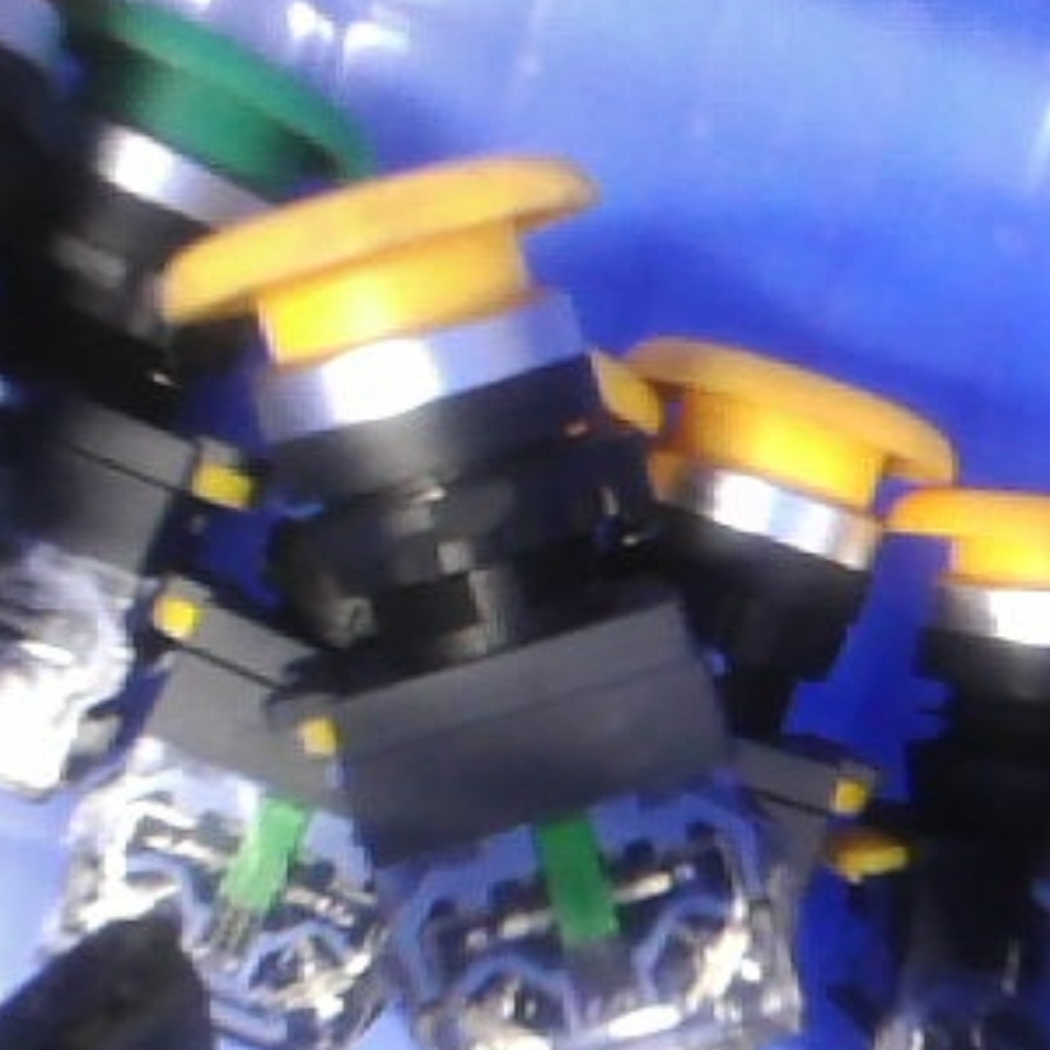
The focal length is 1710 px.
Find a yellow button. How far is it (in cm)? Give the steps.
Position in the image: (414, 253)
Edges: (169, 317), (588, 206)
Apparent span = sqrt((588 - 169)^2 + (317 - 206)^2) = 433 px
True span ≈ 3.6 cm
Distance = focal length * true span / apparent span = 1710 * 3.6 / 433 = 14.2 cm
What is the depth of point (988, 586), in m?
0.184
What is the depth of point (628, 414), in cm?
17.3
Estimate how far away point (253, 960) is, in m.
0.174
